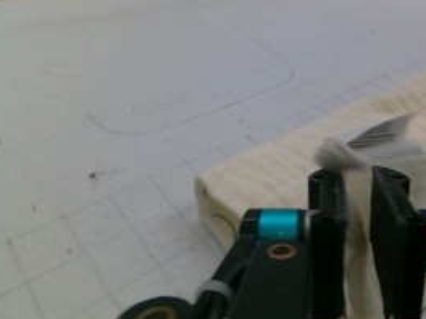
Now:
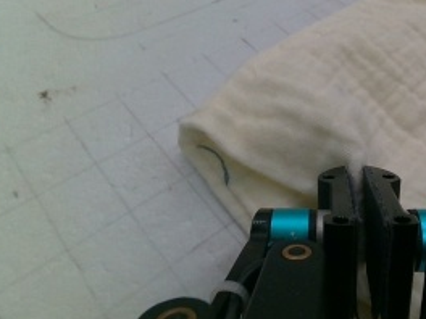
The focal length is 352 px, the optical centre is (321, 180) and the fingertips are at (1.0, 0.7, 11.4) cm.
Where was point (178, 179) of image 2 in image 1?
[196, 241]
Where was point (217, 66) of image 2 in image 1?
[226, 156]
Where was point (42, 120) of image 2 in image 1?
[91, 194]
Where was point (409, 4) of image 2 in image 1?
[372, 113]
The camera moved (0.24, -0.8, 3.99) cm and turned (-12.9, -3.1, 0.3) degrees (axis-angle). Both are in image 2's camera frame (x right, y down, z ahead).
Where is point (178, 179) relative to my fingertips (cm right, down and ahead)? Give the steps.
Same point in image 1: (196, 241)
Lens distortion: small
Corrected for the turn = (196, 241) rotated by (12.9, 3.1, -0.3) degrees = (219, 161)
Disparity in x = 219 - 178 = 41 px
Pixels from centre = 219 - 321 = -102 px
Depth = (focal length * move right - pixels from centre * move ahead) / disparity = (352 * 0.24 - (-102) * 3.99) / 41 = (84.48 - (-406.98)) / 41 = 491.46 / 41 = 12.0 cm
Right of the camera = (x - centre x) * depth / focal length = (178 - 321) * 12.0 / 352 = -4.9 cm
Down from the camera = (y - centre y) * depth / focal length = (179 - 180) * 12.0 / 352 = 0.0 cm
Offset = (right, down, depth) - fingertips = (-4.9, 0.0, 12.0) - (1.0, 0.7, 11.4) = (-5.9, -0.7, 0.6) cm
If I closed now, would that point be between the fingertips? no
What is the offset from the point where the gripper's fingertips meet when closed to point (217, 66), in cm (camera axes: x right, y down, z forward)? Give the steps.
Same point in image 1: (226, 156)
Lens distortion: small
Corrected for the turn = (226, 156) rotated by (12.9, 3.1, -0.3) degrees = (242, 75)
Disparity in x = 242 - 217 = 25 px
Pixels from centre = 242 - 321 = -79 px
Depth = (focal length * move right - pixels from centre * move ahead) / disparity = (352 * 0.24 - (-79) * 3.99) / 25 = (84.48 - (-315.21)) / 25 = 399.69 / 25 = 16.0 cm
Right of the camera = (x - centre x) * depth / focal length = (217 - 321) * 16.0 / 352 = -4.7 cm
Down from the camera = (y - centre y) * depth / focal length = (66 - 180) * 16.0 / 352 = -5.2 cm
Offset = (right, down, depth) - fingertips = (-4.7, -5.2, 16.0) - (1.0, 0.7, 11.4) = (-5.7, -5.9, 4.6) cm
If I closed now, would that point be between the fingertips? no
